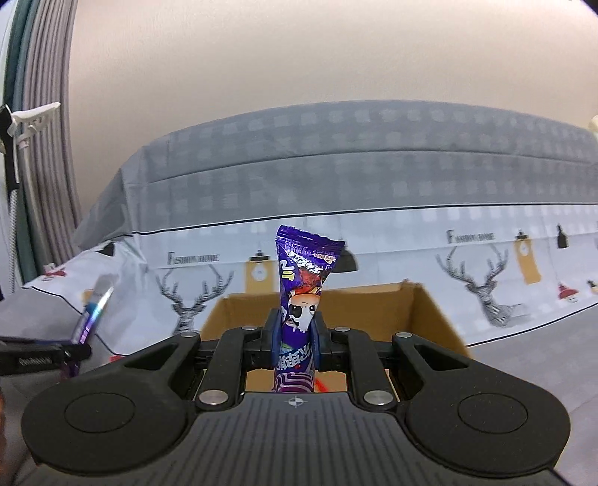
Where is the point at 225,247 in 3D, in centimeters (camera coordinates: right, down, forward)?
(-15.2, -0.8, 57.6)

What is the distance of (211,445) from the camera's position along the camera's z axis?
0.134 ft

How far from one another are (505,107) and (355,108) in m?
0.521

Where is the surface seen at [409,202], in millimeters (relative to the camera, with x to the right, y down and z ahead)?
(236, -103, 546)

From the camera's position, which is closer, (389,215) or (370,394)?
(370,394)

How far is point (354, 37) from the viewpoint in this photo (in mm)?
599

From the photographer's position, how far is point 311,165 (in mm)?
564

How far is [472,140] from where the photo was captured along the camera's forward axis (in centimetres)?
51.9

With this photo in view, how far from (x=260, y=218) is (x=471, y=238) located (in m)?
0.460

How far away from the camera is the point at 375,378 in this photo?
6.4 centimetres

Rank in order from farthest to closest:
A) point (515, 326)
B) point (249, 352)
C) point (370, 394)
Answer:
point (515, 326) → point (249, 352) → point (370, 394)

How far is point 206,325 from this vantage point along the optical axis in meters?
0.314

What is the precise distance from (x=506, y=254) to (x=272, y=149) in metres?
0.577

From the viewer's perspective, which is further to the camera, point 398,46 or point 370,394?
point 398,46

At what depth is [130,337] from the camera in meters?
0.481

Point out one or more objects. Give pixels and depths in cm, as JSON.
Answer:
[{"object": "purple candy packet", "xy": [303, 295], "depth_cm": 13.2}]

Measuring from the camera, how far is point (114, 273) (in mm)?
508

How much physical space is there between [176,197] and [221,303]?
1.162 ft
